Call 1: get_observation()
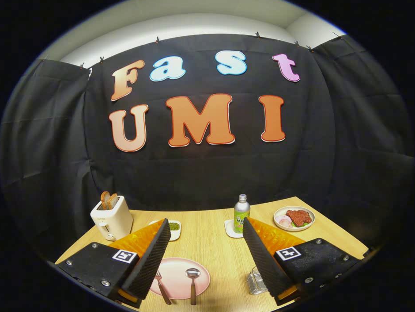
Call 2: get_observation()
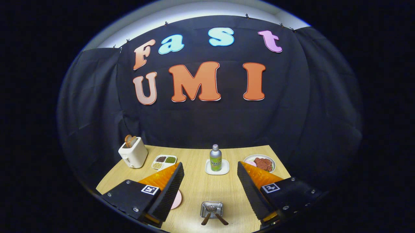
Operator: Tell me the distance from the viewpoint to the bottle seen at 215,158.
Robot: around 47 cm
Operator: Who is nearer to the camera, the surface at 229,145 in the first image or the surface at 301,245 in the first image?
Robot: the surface at 301,245 in the first image
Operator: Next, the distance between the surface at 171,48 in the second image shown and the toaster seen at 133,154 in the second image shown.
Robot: around 84 cm
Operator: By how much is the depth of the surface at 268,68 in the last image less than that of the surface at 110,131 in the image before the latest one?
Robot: 22 cm
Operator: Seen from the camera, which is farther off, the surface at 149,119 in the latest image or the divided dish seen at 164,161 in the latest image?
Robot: the surface at 149,119 in the latest image
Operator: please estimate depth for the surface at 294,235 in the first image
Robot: around 40 cm
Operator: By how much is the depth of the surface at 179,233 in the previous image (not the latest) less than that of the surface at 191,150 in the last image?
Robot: 25 cm
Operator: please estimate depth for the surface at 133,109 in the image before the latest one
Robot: around 72 cm
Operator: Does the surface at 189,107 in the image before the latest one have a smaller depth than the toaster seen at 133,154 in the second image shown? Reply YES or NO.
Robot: NO
